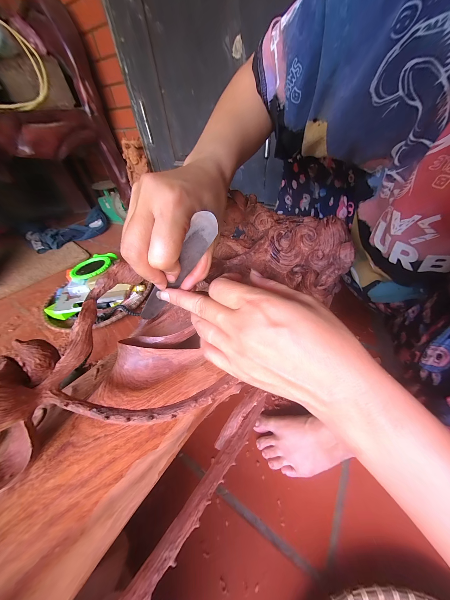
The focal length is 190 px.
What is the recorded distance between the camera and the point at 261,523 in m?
0.285

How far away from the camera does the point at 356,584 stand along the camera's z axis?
0.228 m

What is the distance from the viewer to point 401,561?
24.3cm

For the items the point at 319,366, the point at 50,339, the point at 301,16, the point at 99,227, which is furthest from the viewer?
the point at 99,227

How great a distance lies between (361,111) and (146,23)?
0.897m

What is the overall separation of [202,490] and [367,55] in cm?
35.0

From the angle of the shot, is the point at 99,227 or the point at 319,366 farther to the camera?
the point at 99,227

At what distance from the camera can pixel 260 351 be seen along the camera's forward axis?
4.97 inches

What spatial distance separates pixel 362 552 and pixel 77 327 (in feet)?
1.437

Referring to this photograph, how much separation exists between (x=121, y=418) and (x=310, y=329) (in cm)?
14.0

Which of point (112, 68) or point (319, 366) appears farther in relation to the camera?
point (112, 68)

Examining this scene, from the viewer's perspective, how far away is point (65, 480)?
129mm

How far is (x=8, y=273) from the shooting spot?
2.524 feet

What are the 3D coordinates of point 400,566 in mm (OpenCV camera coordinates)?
(216, 328, 239)

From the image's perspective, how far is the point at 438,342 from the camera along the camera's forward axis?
0.137m

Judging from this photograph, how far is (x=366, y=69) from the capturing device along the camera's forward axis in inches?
6.03

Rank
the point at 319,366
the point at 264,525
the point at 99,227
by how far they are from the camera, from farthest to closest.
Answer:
the point at 99,227, the point at 264,525, the point at 319,366

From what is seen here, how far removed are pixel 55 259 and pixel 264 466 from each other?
104.5 centimetres

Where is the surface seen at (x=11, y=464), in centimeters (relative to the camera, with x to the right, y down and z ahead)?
(-13.8, 10.7, 12.6)

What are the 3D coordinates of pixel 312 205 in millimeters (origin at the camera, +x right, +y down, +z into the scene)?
(197, -212, 435)

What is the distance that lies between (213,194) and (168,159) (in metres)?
0.947

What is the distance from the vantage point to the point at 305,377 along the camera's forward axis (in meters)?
0.121

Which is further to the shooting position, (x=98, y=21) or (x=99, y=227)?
(x=99, y=227)
